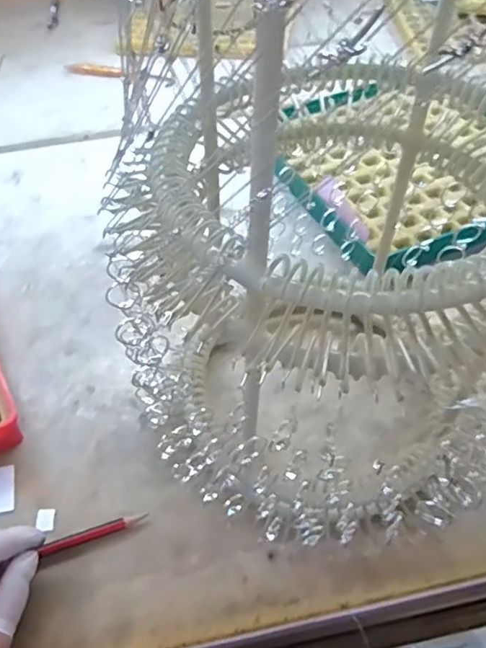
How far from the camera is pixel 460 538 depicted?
385mm

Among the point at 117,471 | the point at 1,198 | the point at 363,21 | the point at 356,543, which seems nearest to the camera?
the point at 363,21

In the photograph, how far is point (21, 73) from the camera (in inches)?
31.23

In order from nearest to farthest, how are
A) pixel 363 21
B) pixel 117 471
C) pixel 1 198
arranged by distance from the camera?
pixel 363 21
pixel 117 471
pixel 1 198

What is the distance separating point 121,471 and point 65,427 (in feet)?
0.193

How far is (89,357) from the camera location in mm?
478

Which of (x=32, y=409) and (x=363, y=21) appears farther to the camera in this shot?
(x=32, y=409)

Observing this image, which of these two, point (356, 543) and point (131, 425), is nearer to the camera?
point (356, 543)

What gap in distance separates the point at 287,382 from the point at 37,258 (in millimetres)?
289

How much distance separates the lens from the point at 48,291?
526mm

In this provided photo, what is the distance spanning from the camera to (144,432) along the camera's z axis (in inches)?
17.16

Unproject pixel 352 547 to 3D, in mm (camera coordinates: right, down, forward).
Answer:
(70, 145, 379)

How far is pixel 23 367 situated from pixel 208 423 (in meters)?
0.177

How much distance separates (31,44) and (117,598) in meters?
0.817

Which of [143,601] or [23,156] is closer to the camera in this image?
[143,601]

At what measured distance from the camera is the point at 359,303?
220mm

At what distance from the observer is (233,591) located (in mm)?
387

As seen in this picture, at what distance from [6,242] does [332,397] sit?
36.9 centimetres

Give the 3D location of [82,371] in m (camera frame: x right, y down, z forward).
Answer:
(-0.136, 0.040, 0.469)

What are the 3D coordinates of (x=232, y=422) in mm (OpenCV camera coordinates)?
(-8, 69, 403)

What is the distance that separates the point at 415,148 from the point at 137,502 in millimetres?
306

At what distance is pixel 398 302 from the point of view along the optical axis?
220 mm

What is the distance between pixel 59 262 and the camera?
0.554m
